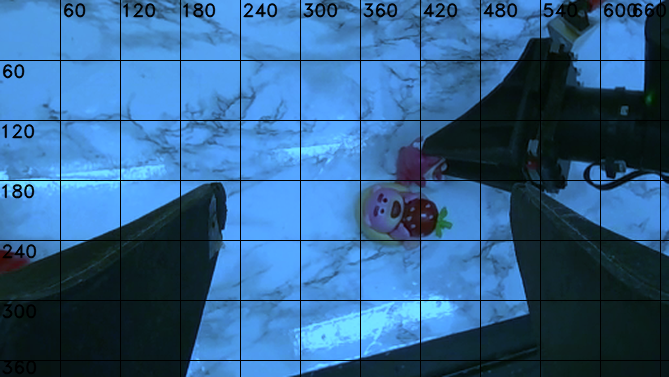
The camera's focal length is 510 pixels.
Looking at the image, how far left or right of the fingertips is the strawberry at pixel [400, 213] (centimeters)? 1.7 right
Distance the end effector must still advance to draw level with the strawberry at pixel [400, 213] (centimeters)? 13.3
